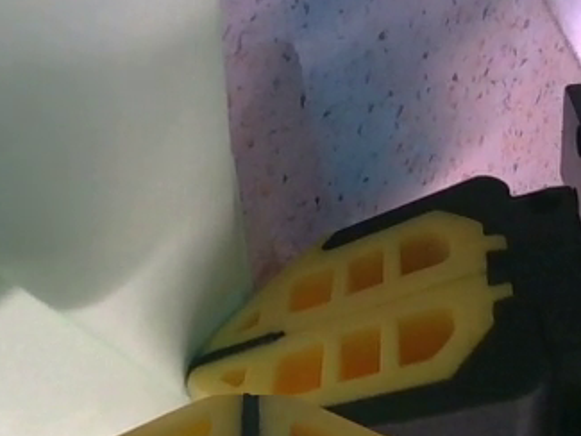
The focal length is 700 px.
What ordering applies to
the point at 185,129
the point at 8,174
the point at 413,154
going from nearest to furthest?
1. the point at 8,174
2. the point at 185,129
3. the point at 413,154

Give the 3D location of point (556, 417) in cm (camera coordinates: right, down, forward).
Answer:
(3.9, 2.9, 10.6)

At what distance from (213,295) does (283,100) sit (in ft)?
0.14

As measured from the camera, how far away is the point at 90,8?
100mm

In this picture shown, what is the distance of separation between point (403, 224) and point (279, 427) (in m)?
0.07

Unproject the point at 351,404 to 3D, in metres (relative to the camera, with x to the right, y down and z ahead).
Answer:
(0.009, 0.029, 0.111)

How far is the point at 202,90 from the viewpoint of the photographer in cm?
12.2

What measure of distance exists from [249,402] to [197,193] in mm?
50

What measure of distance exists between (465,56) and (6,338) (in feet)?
0.46

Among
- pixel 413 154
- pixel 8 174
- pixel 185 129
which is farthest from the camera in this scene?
pixel 413 154

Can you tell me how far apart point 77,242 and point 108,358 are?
0.03m

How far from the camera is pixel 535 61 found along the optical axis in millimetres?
226

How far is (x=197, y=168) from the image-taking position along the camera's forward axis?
0.411 ft

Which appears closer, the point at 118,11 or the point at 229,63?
the point at 118,11

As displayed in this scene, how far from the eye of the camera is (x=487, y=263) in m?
0.12

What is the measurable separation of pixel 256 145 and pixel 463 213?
0.04 meters

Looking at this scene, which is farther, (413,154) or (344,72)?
(413,154)

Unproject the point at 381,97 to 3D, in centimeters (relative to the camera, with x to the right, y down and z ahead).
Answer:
(2.2, -2.9, 16.7)

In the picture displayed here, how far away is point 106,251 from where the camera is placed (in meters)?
0.12

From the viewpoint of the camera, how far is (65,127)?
103 mm

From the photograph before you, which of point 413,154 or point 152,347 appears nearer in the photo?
point 152,347

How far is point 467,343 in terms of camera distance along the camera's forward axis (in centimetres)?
10.9

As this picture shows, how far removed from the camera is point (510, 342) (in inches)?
4.14
